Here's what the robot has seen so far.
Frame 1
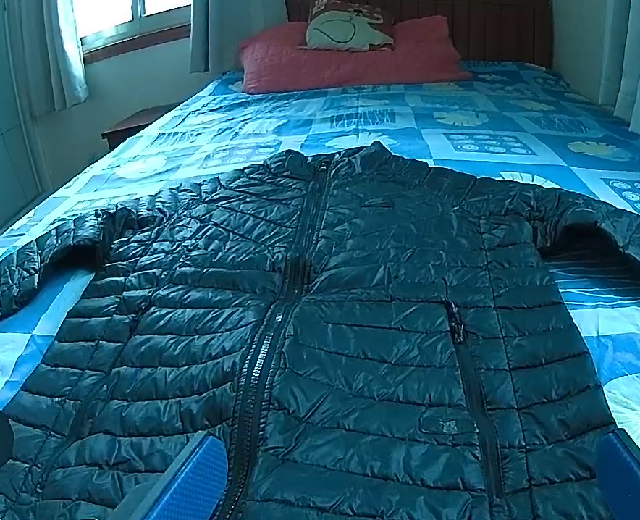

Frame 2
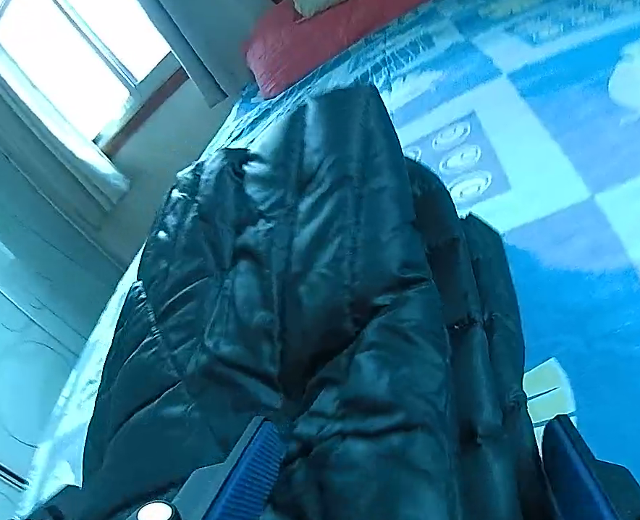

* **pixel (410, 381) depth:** 10.4 centimetres
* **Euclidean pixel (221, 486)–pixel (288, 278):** 8.8 centimetres
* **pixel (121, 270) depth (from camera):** 257.7 centimetres
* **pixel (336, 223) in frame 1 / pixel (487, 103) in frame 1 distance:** 84.8 centimetres
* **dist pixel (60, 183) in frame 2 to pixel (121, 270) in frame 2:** 68.2 centimetres
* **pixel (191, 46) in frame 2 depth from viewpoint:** 159.7 centimetres
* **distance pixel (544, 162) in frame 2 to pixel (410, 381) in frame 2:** 23.5 centimetres
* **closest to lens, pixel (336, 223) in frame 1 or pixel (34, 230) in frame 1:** pixel (336, 223) in frame 1
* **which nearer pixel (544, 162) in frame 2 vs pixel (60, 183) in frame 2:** pixel (544, 162) in frame 2
